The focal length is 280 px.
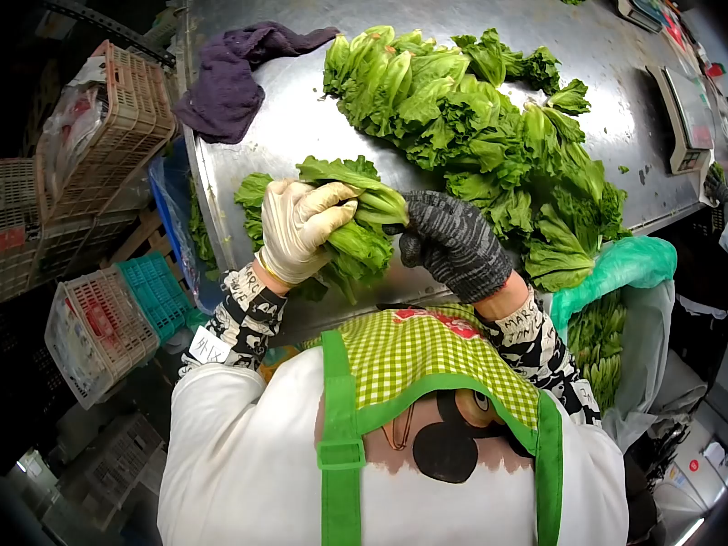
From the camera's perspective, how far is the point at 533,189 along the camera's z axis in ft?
1.252

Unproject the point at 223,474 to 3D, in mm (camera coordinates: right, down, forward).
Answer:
(-102, 146, 143)

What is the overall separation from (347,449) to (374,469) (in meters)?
0.024

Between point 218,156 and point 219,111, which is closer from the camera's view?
point 219,111

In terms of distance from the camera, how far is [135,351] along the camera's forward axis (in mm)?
756

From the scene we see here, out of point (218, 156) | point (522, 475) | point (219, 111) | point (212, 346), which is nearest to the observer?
point (522, 475)

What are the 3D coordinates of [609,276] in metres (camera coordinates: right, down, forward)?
(0.406, 0.003, 0.328)

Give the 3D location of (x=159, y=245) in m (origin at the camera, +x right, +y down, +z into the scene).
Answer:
(-1.067, -0.148, 1.169)

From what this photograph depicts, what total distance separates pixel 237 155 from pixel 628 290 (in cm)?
91.7

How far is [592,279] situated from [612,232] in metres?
0.086

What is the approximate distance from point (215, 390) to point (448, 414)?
22.0cm

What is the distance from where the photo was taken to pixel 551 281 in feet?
1.169

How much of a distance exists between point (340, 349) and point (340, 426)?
0.316 feet

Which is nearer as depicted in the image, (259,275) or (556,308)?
(259,275)

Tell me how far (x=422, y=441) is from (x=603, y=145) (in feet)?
2.052

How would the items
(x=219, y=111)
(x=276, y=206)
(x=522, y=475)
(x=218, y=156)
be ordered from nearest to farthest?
(x=522, y=475) → (x=276, y=206) → (x=219, y=111) → (x=218, y=156)

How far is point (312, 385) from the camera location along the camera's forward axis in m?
0.239

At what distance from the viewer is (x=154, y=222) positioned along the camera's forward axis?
43.96 inches

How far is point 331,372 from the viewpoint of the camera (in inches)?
8.99

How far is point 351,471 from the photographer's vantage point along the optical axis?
143 millimetres

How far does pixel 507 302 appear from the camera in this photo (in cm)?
25.6

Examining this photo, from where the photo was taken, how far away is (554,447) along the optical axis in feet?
0.475
